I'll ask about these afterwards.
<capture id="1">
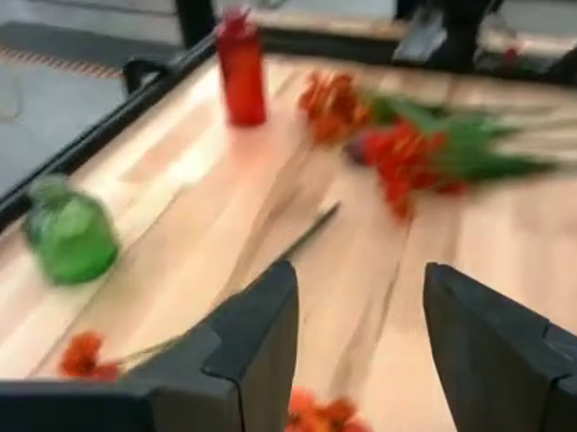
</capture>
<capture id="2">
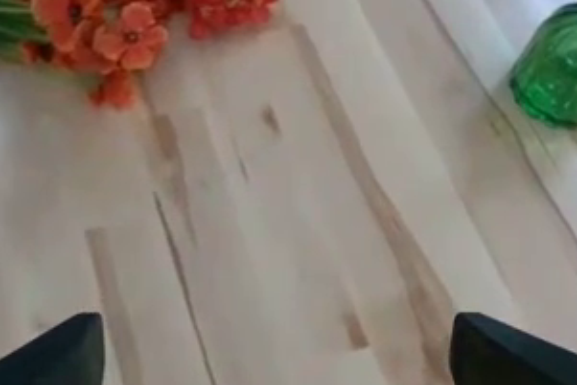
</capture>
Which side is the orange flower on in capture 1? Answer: left
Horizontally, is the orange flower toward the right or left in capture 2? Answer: left
